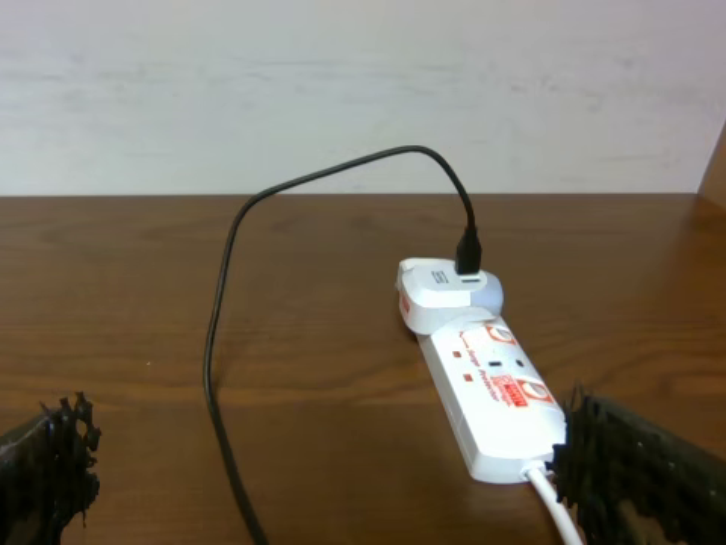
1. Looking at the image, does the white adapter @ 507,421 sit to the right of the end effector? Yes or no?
yes
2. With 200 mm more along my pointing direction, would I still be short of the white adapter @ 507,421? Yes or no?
no
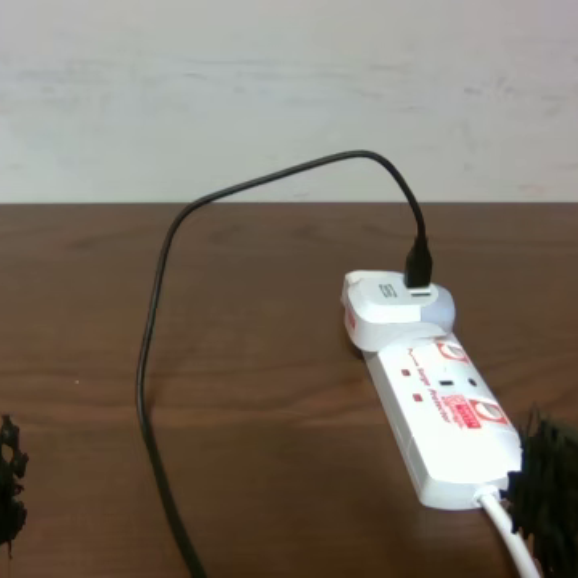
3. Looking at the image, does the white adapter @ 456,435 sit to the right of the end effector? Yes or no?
yes
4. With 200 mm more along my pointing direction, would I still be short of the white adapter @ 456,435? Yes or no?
no
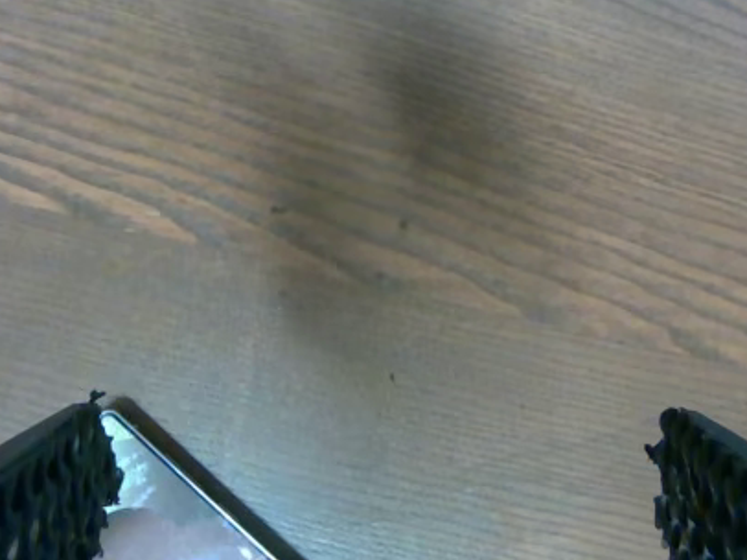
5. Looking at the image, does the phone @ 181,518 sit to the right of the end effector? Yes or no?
no
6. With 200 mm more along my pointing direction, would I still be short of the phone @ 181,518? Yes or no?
no
